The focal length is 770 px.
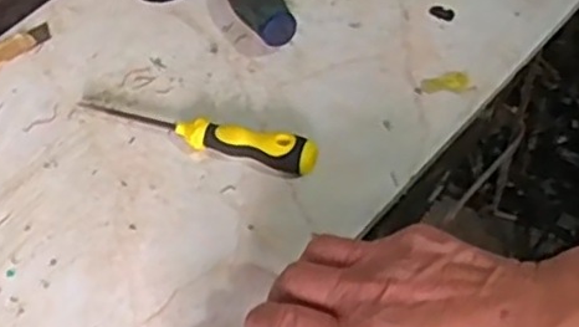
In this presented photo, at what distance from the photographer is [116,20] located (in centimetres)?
53.6

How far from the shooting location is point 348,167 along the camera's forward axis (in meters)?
0.458

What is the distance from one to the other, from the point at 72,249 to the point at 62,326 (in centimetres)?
4.7

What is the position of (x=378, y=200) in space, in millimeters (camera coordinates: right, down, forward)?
(49, 21, 445)

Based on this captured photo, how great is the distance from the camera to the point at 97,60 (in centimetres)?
51.4

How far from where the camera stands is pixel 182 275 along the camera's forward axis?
1.386 feet

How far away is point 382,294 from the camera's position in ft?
1.066

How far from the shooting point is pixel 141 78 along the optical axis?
0.504m

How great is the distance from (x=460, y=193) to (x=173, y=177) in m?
0.529

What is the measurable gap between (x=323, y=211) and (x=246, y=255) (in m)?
0.050

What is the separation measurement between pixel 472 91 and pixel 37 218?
0.890 feet

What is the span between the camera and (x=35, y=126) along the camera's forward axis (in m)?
0.484

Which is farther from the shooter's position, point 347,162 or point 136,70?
point 136,70

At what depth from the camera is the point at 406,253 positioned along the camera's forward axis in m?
0.337

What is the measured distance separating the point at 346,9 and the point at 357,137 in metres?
0.104

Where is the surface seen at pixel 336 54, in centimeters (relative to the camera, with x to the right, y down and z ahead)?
(3.0, -7.1, 50.4)

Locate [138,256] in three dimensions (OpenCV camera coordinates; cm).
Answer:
(-8.4, 5.2, 42.8)

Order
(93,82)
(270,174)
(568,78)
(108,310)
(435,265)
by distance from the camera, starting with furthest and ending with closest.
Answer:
(568,78), (93,82), (270,174), (108,310), (435,265)

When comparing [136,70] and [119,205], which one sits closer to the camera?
[119,205]

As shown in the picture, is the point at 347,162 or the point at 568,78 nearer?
the point at 347,162

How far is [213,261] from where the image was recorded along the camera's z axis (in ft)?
1.403

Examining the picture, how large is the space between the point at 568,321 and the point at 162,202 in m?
0.231

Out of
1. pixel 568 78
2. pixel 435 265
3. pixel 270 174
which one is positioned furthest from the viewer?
pixel 568 78
